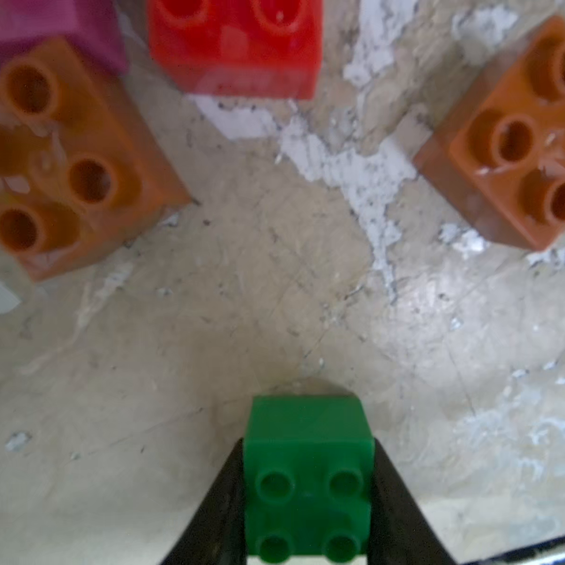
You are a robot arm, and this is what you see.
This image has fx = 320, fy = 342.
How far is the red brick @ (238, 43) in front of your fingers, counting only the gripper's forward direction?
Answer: 0.8 cm
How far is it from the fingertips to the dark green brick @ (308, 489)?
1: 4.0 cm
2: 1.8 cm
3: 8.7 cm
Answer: 2
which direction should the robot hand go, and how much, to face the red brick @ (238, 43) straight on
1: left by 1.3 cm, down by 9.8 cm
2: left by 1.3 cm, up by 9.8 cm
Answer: 2
